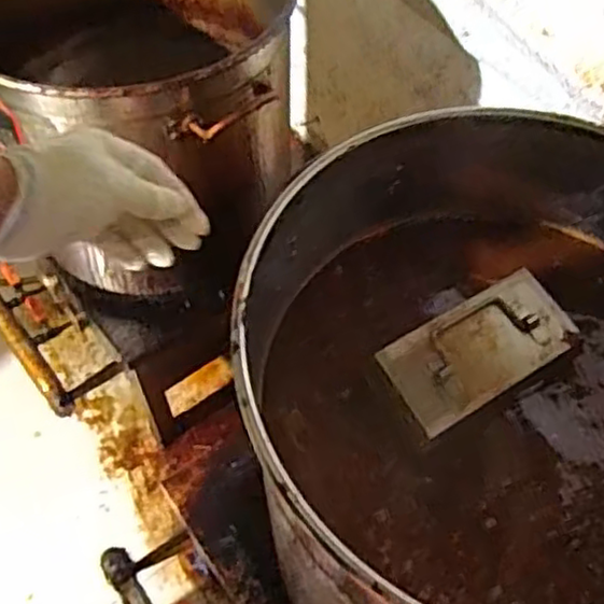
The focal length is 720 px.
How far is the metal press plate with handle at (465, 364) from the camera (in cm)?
73.2
